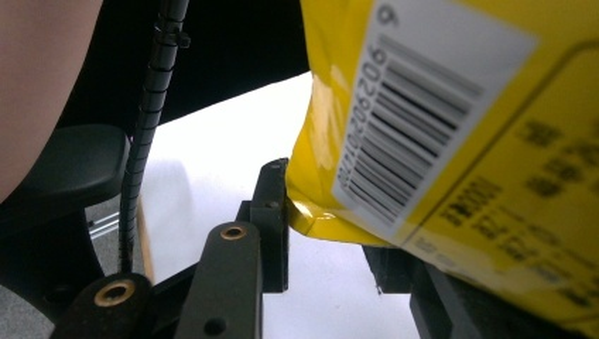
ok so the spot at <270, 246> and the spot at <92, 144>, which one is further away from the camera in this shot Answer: The spot at <92, 144> is further away.
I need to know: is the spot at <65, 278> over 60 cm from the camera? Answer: Nope
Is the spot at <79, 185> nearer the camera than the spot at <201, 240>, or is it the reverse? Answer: The closer one is the spot at <79, 185>.
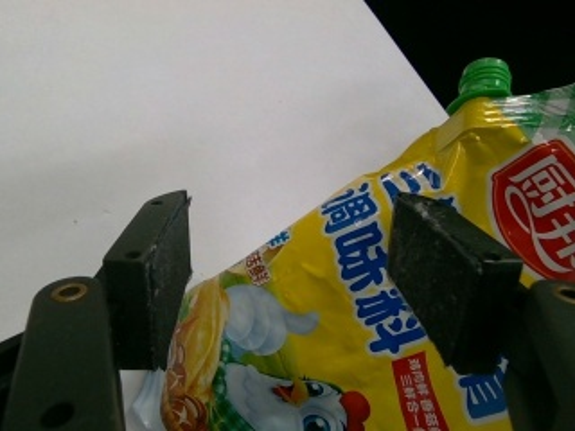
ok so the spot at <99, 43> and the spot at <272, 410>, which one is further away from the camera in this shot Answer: The spot at <99, 43> is further away.
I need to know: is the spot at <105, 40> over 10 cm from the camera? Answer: Yep
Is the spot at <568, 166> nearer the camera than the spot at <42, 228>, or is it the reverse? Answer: The closer one is the spot at <568, 166>.
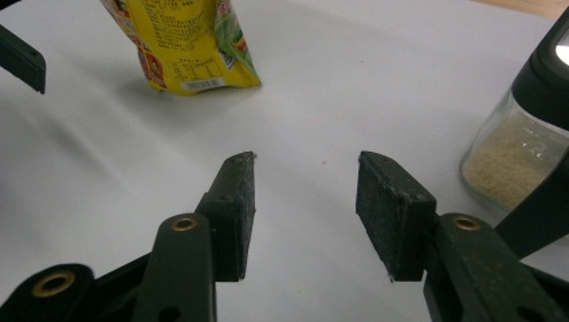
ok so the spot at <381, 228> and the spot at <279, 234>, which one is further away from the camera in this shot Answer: The spot at <279, 234> is further away.
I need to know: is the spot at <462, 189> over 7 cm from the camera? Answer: Yep
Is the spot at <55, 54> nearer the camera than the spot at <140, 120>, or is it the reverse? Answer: The closer one is the spot at <140, 120>.
